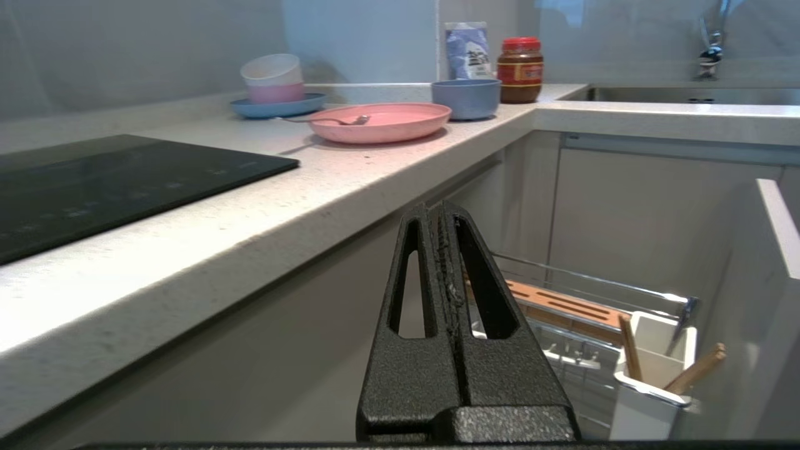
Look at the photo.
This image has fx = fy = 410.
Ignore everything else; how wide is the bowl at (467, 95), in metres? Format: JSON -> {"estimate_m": 0.06}
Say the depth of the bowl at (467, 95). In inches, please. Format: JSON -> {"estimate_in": 24}
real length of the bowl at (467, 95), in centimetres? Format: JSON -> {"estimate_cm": 11}
